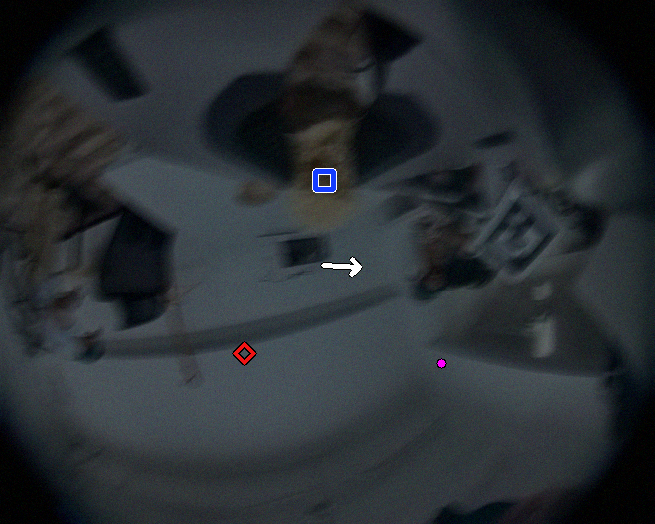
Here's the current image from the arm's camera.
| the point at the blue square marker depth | 0.1 metres |
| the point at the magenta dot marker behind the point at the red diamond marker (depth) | 0.3 metres |
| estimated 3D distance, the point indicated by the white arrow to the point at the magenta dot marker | 1.5 metres |
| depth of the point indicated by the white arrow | 1.6 metres |
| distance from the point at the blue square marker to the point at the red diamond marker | 1.3 metres |
